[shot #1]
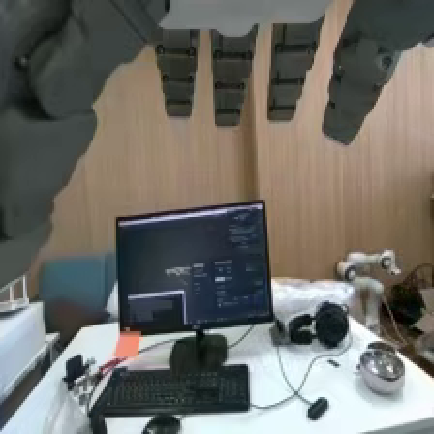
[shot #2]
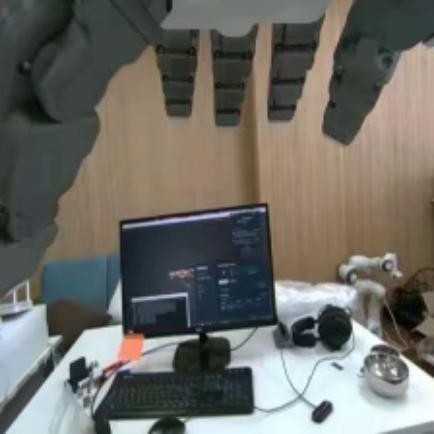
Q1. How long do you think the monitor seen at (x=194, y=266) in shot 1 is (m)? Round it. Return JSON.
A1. {"estimate_m": 0.54}

